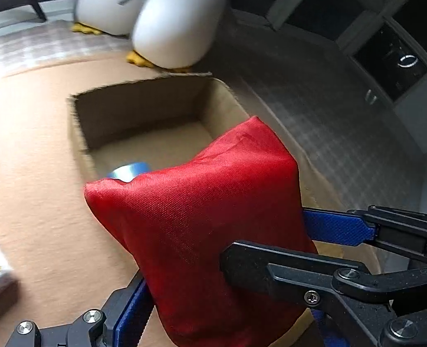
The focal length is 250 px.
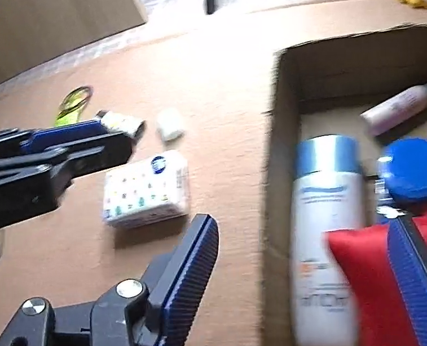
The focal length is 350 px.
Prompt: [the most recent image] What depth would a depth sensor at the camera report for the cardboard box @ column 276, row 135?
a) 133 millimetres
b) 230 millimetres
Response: b) 230 millimetres

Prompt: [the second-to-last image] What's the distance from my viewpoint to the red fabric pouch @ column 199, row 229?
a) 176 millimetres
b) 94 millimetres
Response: b) 94 millimetres

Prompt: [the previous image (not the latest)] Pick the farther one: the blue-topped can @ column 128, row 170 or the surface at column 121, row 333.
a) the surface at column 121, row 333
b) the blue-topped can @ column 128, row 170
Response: b) the blue-topped can @ column 128, row 170

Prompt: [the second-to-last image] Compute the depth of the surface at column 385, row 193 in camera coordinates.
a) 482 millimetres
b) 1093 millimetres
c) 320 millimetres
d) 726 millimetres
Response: a) 482 millimetres

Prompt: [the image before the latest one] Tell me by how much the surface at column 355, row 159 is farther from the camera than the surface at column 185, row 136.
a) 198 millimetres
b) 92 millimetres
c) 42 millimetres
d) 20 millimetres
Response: a) 198 millimetres

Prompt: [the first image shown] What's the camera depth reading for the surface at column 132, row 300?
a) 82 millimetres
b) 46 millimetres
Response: a) 82 millimetres

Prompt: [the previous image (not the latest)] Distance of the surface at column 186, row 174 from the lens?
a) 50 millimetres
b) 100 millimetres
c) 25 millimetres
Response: b) 100 millimetres

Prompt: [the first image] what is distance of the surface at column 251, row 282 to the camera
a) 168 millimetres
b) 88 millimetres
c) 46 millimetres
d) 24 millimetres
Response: b) 88 millimetres

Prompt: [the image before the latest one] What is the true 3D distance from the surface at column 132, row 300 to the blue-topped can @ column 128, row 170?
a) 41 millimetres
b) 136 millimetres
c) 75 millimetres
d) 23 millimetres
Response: b) 136 millimetres

